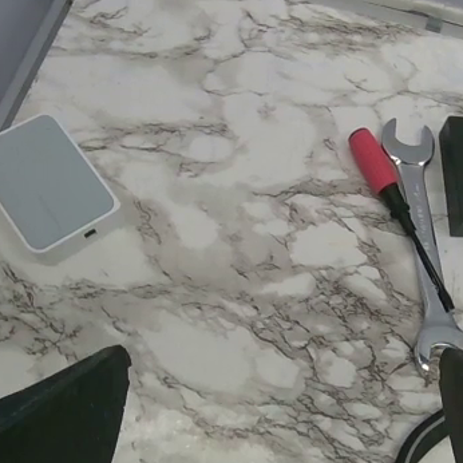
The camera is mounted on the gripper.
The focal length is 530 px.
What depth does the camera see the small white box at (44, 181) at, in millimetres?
The small white box at (44, 181) sits about 377 millimetres away.

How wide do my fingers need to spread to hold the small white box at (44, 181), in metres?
Approximately 0.071 metres.

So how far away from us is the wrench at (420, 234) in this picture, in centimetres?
Roughly 41.1 centimetres from the viewpoint.

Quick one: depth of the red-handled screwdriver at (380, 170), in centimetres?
It's roughly 41.4 centimetres from the lens.

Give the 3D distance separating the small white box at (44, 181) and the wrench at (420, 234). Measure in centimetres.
Around 28.3 centimetres, point to point.

